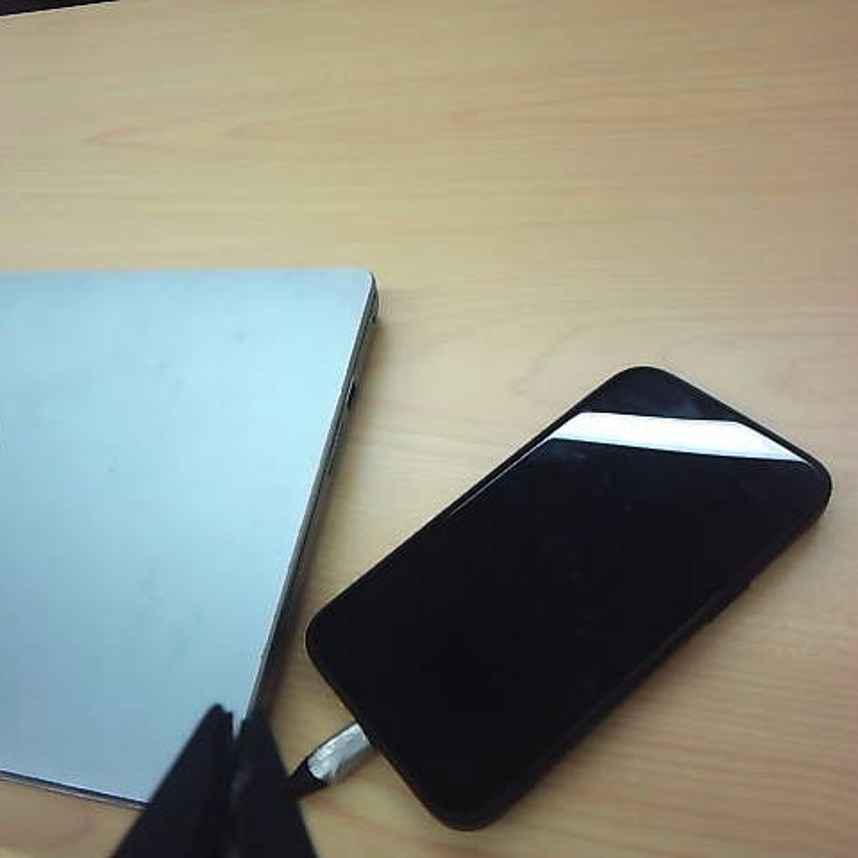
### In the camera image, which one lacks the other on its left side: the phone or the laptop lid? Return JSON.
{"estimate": "the laptop lid"}

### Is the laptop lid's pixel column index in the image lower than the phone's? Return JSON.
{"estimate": "yes"}

